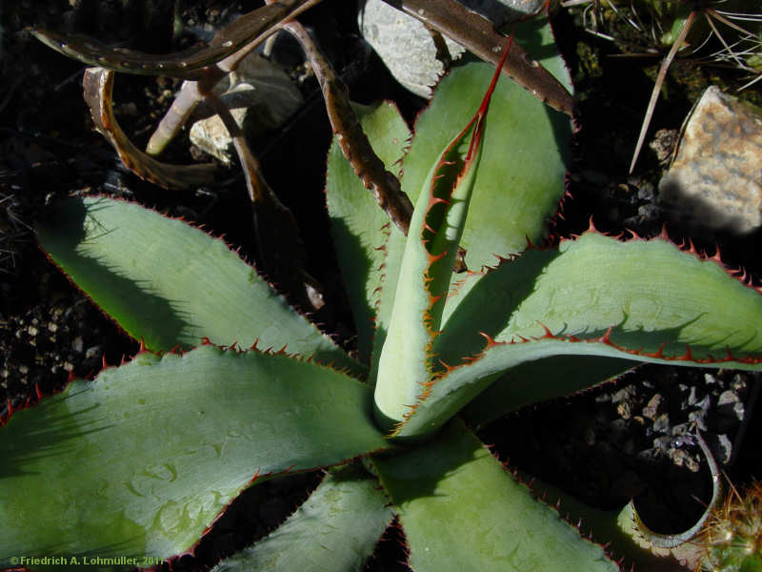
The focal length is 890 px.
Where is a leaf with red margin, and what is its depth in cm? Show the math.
Position in the image: (430, 266)
Edge pixels: (384, 423), (507, 49)
Apparent span = √((507 - 384)² + (423 - 49)²) = 394 px
Actual span ≈ 17.5 cm
Depth = focal length · actual span / apparent span = 890 · 17.5 / 394 = 39.5 cm
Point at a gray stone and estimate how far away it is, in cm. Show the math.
Position in the image: (247, 106)
Edge pixels: (195, 145), (287, 74)
Apparent span = √((287 - 195)² + (145 - 74)²) = 116 px
Actual span ≈ 7.8 cm
Depth = focal length · actual span / apparent span = 890 · 7.8 / 116 = 59.8 cm
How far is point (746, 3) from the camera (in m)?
0.576
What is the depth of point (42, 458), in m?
0.397
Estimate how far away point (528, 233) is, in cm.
48.9
